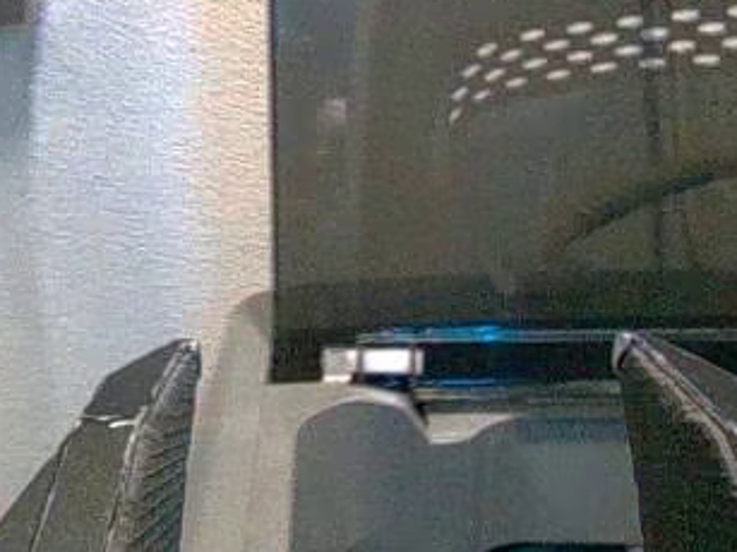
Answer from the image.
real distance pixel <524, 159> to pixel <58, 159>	294 millimetres
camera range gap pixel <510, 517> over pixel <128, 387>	356 millimetres
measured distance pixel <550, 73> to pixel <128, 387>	362 millimetres
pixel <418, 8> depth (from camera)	413 millimetres
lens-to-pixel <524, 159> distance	437 millimetres
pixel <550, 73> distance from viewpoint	429 millimetres
